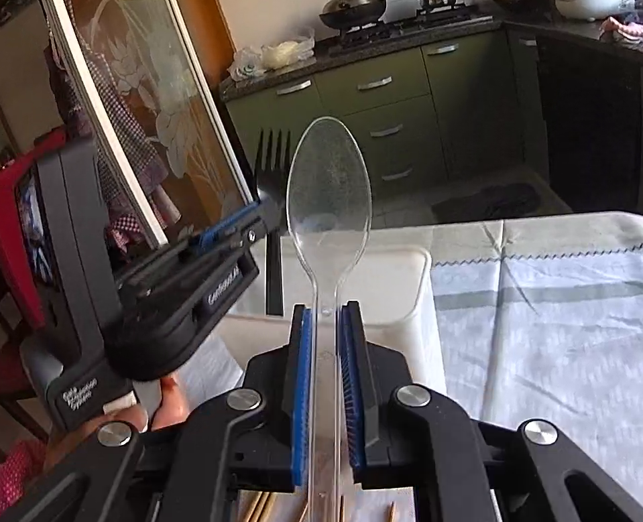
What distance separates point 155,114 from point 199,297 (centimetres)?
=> Around 113.6 centimetres.
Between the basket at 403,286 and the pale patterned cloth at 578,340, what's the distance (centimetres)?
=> It's about 21.6 centimetres.
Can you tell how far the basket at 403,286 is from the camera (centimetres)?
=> It's roughly 22.4 centimetres from the lens.
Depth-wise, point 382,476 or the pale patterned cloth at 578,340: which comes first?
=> Point 382,476 is nearer the lens.
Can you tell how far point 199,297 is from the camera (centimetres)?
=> 17.2 centimetres, roughly.
